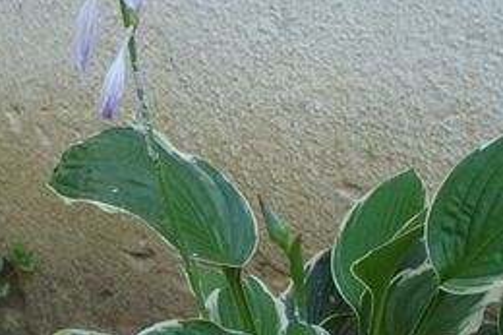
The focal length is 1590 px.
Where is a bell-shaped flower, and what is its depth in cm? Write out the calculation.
Position in the image: (115, 80)
Edge pixels: (105, 119), (130, 28)
Apparent size = √((130 − 105)² + (119 − 28)²) = 94 px
Actual size ≈ 4.9 cm
Distance from the camera = focal length × actual size / apparent size = 1590 × 4.9 / 94 = 82.9 cm
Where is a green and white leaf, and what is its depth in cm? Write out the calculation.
Position in the image: (144, 194)
Edge pixels: (68, 150), (256, 239)
Apparent size = √((256 − 68)² + (239 − 150)²) = 208 px
Actual size ≈ 13.9 cm
Distance from the camera = focal length × actual size / apparent size = 1590 × 13.9 / 208 = 106.3 cm
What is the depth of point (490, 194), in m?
1.01
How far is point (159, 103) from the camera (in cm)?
140.0
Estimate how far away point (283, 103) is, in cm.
130.0
